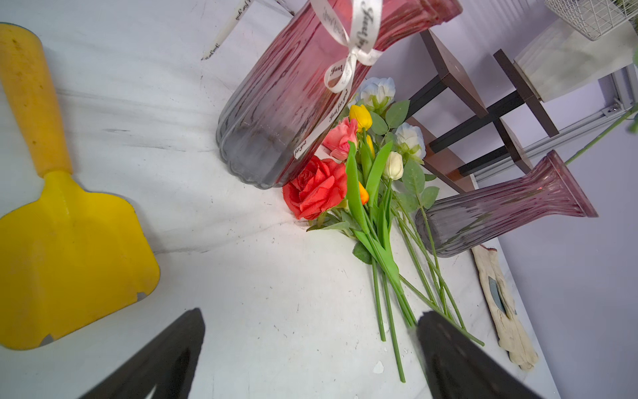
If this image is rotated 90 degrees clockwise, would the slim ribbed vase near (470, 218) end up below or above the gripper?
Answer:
below
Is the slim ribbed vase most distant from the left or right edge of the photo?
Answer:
left
